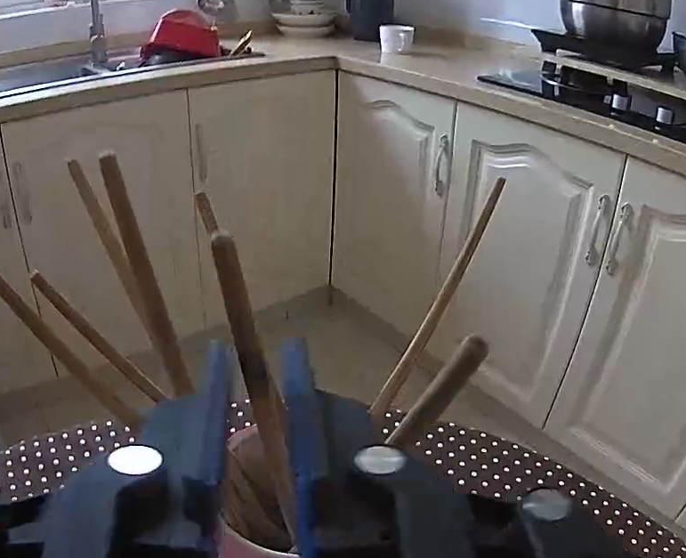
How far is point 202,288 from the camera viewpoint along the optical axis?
138.9 cm

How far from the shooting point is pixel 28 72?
1167 mm

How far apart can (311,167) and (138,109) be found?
526 millimetres

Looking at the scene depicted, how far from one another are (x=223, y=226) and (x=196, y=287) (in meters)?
0.176

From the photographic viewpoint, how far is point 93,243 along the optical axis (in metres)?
1.125

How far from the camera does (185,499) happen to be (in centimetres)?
7.1

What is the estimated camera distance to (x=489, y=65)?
4.257ft

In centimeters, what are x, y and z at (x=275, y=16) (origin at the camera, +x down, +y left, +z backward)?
(-86.8, 20.6, -166.7)

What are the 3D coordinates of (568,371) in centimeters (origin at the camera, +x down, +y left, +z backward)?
(20.4, -48.6, -109.6)

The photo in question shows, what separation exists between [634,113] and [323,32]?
1117 millimetres

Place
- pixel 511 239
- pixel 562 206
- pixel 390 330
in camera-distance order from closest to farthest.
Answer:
pixel 562 206 < pixel 511 239 < pixel 390 330

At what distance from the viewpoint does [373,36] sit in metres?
1.610

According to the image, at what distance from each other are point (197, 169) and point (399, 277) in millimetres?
589

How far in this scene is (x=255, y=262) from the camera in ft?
4.803

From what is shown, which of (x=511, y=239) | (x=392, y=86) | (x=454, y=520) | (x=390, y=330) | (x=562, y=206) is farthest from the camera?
(x=390, y=330)

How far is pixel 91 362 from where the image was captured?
126.0cm

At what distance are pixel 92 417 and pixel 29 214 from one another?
1.703 ft

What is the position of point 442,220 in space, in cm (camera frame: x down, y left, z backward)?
(-13.2, -23.3, -125.9)

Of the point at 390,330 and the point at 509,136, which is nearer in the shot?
the point at 509,136

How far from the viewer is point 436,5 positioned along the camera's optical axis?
172.0cm

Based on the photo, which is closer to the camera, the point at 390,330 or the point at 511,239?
the point at 511,239

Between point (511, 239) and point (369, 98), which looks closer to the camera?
point (511, 239)

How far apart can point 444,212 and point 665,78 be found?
0.590 m
